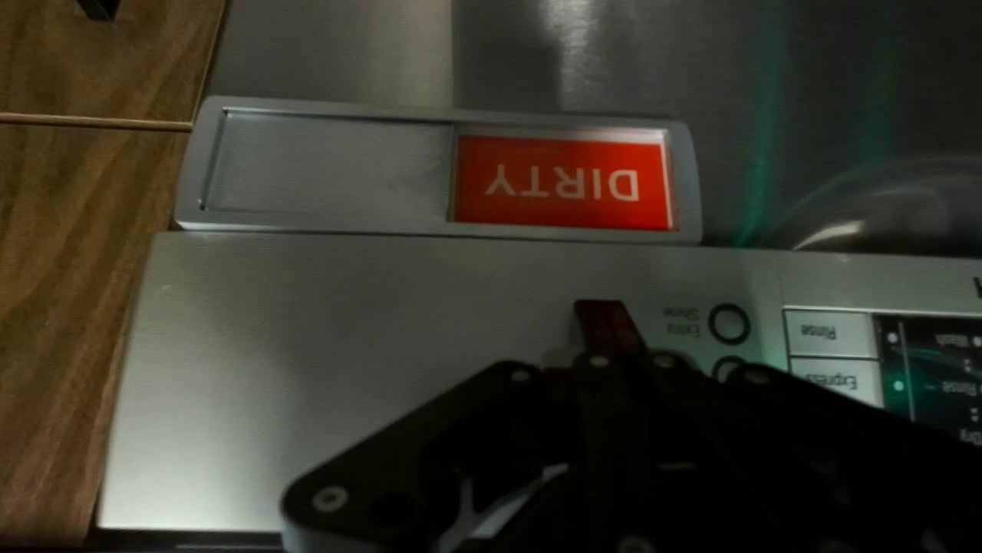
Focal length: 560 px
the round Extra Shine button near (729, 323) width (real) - 1.3 centimeters
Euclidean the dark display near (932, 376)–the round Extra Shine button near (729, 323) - 6.5 centimeters
